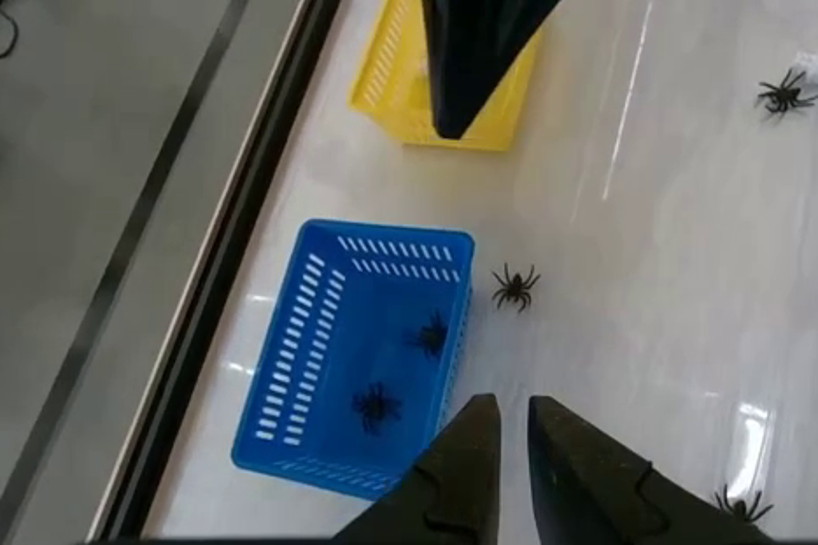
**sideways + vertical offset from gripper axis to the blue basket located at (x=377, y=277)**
To center the blue basket located at (x=377, y=277) on the tool axis, the gripper moves 6.9 cm to the left and 4.9 cm down.

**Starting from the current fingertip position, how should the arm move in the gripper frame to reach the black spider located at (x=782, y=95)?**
Getting the fingertips onto the black spider located at (x=782, y=95) requires moving 19.4 cm to the right, 6.8 cm up and 29.2 cm forward.

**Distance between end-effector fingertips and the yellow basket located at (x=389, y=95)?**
Measured from the fingertips, the yellow basket located at (x=389, y=95) is 36.5 cm away.

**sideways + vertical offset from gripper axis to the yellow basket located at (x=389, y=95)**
Aligning the claw with the yellow basket located at (x=389, y=95) in gripper coordinates takes 6.5 cm to the left and 6.9 cm up.

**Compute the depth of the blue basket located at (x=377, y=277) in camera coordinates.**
The camera is separated from the blue basket located at (x=377, y=277) by 38.5 cm.

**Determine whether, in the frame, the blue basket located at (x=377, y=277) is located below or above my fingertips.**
The blue basket located at (x=377, y=277) appears above the fingertips in the frame.

